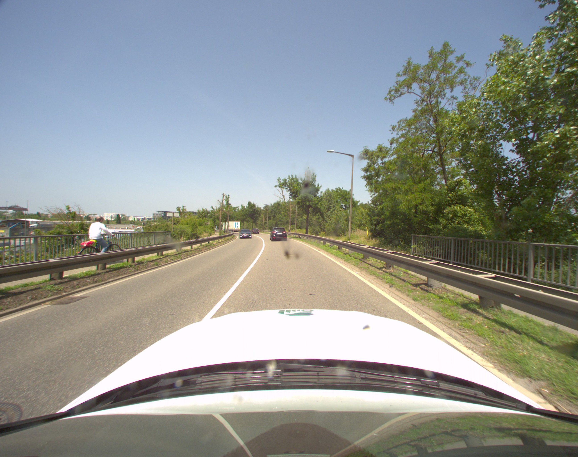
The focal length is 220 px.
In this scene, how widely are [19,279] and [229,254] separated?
26.8ft

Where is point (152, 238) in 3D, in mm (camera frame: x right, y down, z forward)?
(-9378, 722, 14426)

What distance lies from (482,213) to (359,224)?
2206 centimetres

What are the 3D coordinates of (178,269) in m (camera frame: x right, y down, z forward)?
(-4.33, 1.58, 8.21)

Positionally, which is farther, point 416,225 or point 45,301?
point 416,225

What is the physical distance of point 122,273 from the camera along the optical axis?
6.99 metres

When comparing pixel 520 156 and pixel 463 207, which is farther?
pixel 463 207

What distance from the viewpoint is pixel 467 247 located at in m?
7.62

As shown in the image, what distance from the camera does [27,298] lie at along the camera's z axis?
444 cm

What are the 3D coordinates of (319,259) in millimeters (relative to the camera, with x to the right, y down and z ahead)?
(1239, 1480, 10163)

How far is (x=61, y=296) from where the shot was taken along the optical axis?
490cm

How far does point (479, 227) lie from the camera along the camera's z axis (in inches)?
371

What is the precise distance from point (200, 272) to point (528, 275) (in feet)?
30.6

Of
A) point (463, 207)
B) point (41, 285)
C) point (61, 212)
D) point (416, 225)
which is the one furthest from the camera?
point (61, 212)

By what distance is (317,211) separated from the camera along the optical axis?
25440 millimetres

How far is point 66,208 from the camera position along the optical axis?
1473 cm

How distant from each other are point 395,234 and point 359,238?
16.7 feet

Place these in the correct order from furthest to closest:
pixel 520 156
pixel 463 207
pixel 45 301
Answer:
1. pixel 463 207
2. pixel 520 156
3. pixel 45 301

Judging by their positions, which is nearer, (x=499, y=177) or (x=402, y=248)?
(x=499, y=177)

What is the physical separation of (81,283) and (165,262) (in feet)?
12.1

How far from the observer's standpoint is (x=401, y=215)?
1272cm

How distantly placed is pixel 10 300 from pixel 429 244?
13845mm

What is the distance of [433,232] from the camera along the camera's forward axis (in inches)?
411
